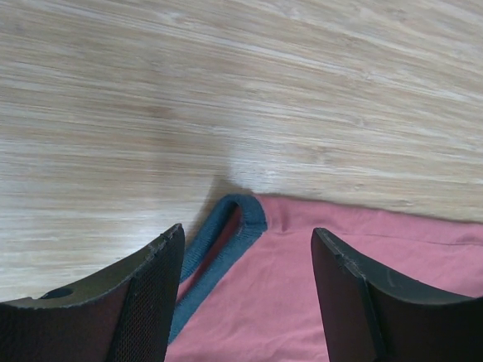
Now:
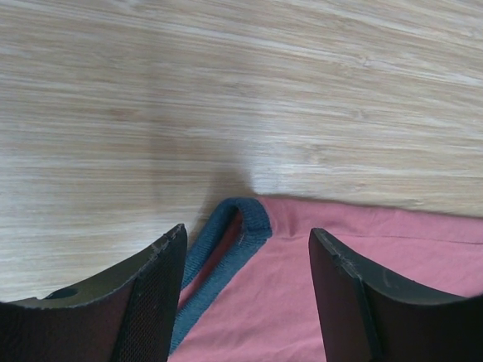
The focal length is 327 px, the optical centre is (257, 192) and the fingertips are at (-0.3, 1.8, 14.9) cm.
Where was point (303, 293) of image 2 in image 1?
[293, 287]
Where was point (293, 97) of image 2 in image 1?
[305, 104]
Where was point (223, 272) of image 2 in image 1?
[221, 264]
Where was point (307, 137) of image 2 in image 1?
[315, 139]
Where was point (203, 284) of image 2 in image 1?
[203, 275]
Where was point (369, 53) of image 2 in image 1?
[371, 68]
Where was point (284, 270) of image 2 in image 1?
[276, 264]
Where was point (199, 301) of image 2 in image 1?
[198, 291]
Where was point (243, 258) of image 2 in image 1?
[240, 250]
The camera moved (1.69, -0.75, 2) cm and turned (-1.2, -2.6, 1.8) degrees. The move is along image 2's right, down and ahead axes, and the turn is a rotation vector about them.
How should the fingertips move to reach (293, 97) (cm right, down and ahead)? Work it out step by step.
Same point in image 1: (305, 104)
Lens distortion: small
Without the rotation = (305, 104) rotated by (1.2, 2.6, -1.8) degrees = (318, 94)
Parallax in x = 318 - 293 = 25 px
Pixels from centre = 318 - 257 = 61 px
Depth = (focal length * move right - pixels from centre * move ahead) / parallax = (327 * 1.69 - 61 * 2) / 25 = (552.63 - 122) / 25 = 430.63 / 25 = 17.2 cm
Right of the camera = (x - centre x) * depth / focal length = (293 - 257) * 17.2 / 327 = 1.9 cm
Down from the camera = (y - centre y) * depth / focal length = (97 - 192) * 17.2 / 327 = -5.0 cm
From the fingertips = (right, down, depth) - fingertips = (1.9, -5.0, 17.2) - (-0.3, 1.8, 14.9) = (2.2, -6.8, 2.3) cm
Is that point where the fingertips would close? no
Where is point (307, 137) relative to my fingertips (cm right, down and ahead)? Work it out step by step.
Same point in image 1: (315, 139)
Lens distortion: small
Without the rotation = (315, 139) rotated by (1.2, 2.6, -1.8) degrees = (329, 129)
Parallax in x = 329 - 307 = 22 px
Pixels from centre = 329 - 257 = 72 px
Depth = (focal length * move right - pixels from centre * move ahead) / parallax = (327 * 1.69 - 72 * 2) / 22 = (552.63 - 144) / 22 = 408.63 / 22 = 18.6 cm
Right of the camera = (x - centre x) * depth / focal length = (307 - 257) * 18.6 / 327 = 2.8 cm
Down from the camera = (y - centre y) * depth / focal length = (137 - 192) * 18.6 / 327 = -3.1 cm
From the fingertips = (right, down, depth) - fingertips = (2.8, -3.1, 18.6) - (-0.3, 1.8, 14.9) = (3.1, -4.9, 3.7) cm
Is that point where the fingertips would close? no
